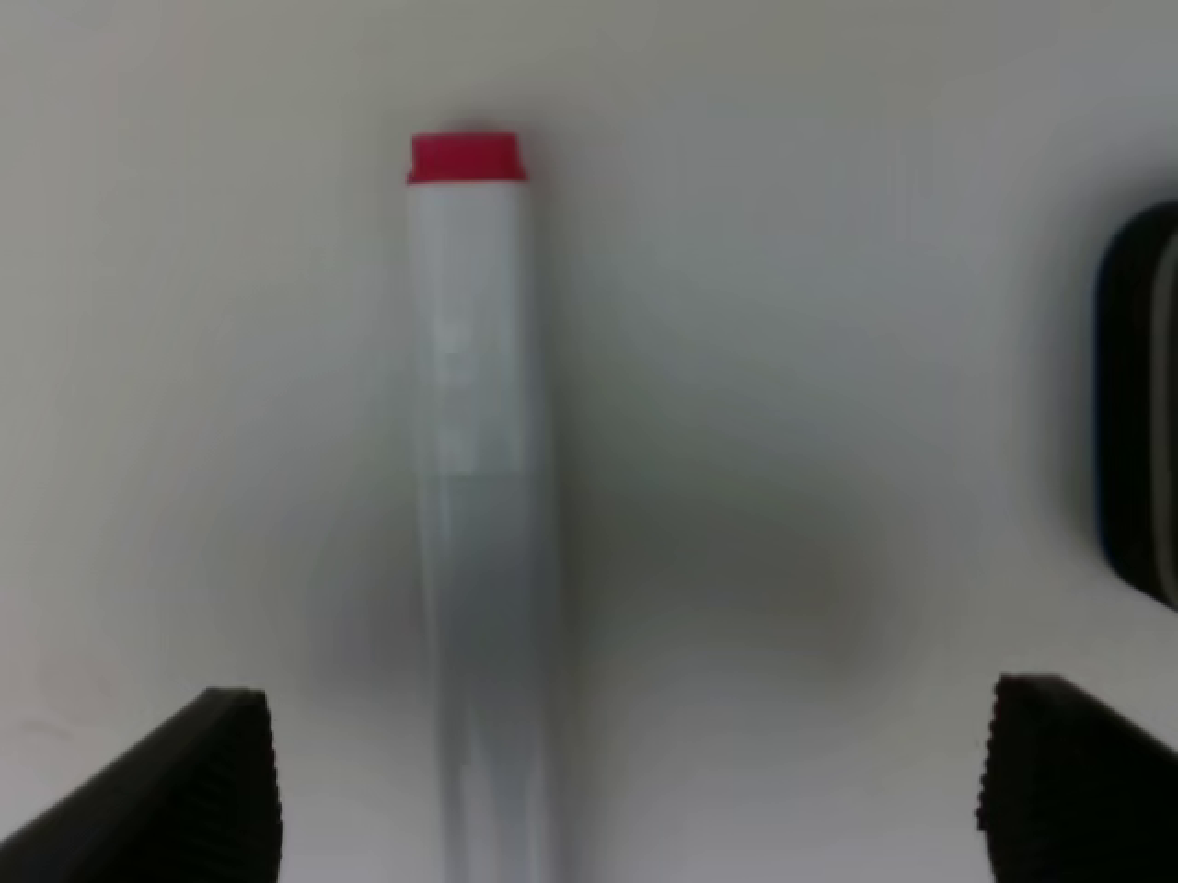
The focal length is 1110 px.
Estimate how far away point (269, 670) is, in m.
0.140
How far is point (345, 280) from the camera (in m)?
0.132
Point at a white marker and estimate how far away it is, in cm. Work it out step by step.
Pixel: (488, 532)
Edge pixels: (422, 513), (550, 504)
Apparent span = sqrt((550 - 422)^2 + (513 - 504)^2) = 128 px
Real span ≈ 1.5 cm
Distance from the camera = focal length * real span / apparent span = 1110 * 1.5 / 128 = 13.0 cm
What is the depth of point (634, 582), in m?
0.141
